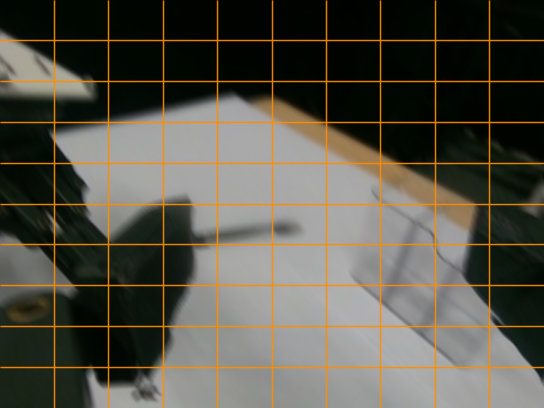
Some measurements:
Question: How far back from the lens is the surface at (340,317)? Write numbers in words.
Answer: thirteen inches

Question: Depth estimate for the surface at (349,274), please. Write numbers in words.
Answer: fifteen inches

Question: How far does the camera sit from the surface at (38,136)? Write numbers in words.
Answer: ten inches

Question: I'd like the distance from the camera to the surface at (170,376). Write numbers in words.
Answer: eleven inches

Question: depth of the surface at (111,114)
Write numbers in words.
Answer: forty-three inches

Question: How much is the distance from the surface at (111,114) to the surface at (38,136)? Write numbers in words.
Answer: thirty-six inches

